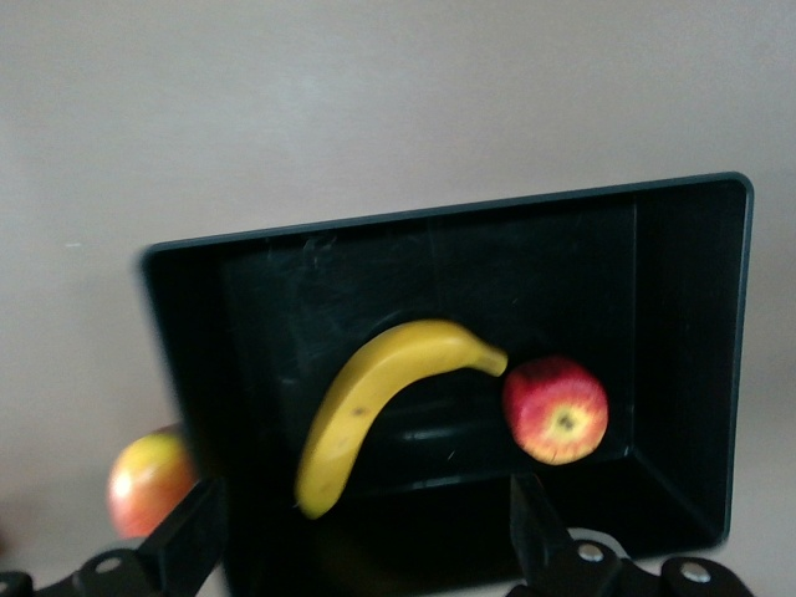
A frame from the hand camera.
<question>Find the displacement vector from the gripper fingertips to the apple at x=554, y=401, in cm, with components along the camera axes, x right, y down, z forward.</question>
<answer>(11.1, 0.2, 15.4)</answer>
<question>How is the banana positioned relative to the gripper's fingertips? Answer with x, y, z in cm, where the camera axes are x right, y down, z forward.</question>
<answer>(2.2, -3.2, 16.2)</answer>
